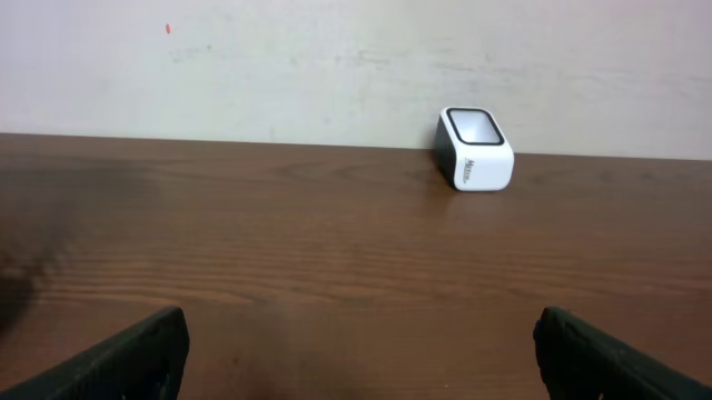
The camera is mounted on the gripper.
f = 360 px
Is the scanner more than 28 cm in width?
=> nope
Tell me the distance from the camera to the scanner. A rough figure will do.
=> approx. 48 cm
